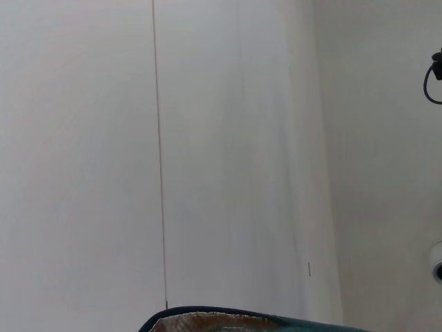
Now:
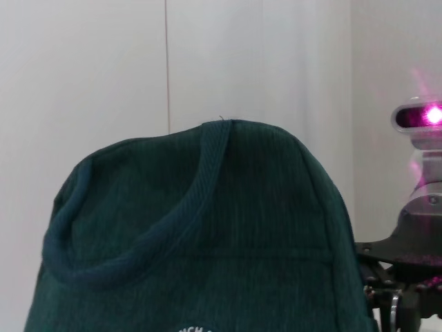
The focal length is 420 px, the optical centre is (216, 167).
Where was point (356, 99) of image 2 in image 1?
[331, 174]
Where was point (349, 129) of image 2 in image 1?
[327, 204]
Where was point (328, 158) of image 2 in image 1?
[311, 236]
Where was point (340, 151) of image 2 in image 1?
[321, 227]
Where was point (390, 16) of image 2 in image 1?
[356, 96]
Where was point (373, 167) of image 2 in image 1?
[354, 242]
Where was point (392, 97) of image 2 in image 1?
[366, 172]
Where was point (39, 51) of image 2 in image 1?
[31, 164]
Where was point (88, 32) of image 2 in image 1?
[80, 139]
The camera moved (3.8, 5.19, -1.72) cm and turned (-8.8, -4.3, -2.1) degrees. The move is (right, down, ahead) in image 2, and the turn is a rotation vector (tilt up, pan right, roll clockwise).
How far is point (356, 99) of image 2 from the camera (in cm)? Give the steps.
In image 1: (331, 174)
Lens distortion: small
With the camera's turn undone = (331, 174) rotated by (8.8, 4.3, 2.1) degrees = (368, 113)
Shift in y = 113 - 99 = 14 px
Pixels from centre = 113 - 167 = -54 px
Depth = (focal length * move down - pixels from centre * move ahead) / shift = (420 * 5.19 - (-54) * (-1.72)) / 14 = (2179.8 - 92.88) / 14 = 2086.92 / 14 = 149.1 cm
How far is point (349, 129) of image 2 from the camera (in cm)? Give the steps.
In image 1: (327, 204)
Lens distortion: small
With the camera's turn undone = (327, 204) rotated by (8.8, 4.3, 2.1) degrees = (361, 144)
Shift in y = 144 - 129 = 15 px
Pixels from centre = 144 - 167 = -23 px
Depth = (focal length * move down - pixels from centre * move ahead) / shift = (420 * 5.19 - (-23) * (-1.72)) / 15 = (2179.8 - 39.56) / 15 = 2140.24 / 15 = 142.7 cm
